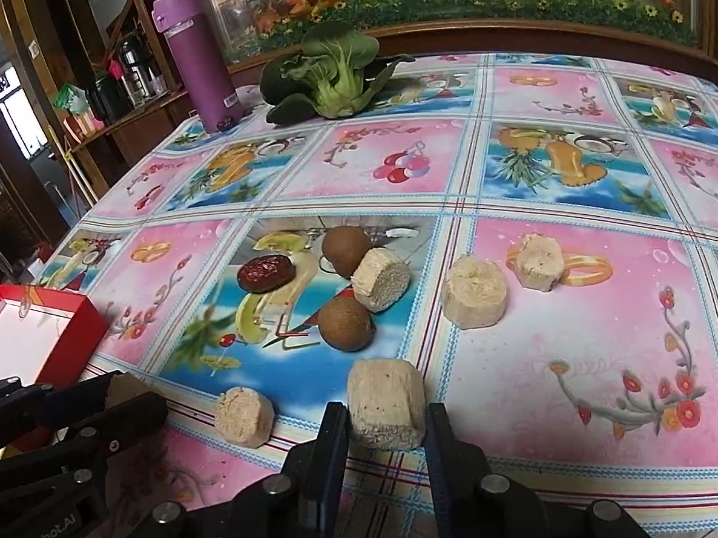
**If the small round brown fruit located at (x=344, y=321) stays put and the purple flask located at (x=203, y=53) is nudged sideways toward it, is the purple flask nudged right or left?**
right

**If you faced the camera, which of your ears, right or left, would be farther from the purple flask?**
left

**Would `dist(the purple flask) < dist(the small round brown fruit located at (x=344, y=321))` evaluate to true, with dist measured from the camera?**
no

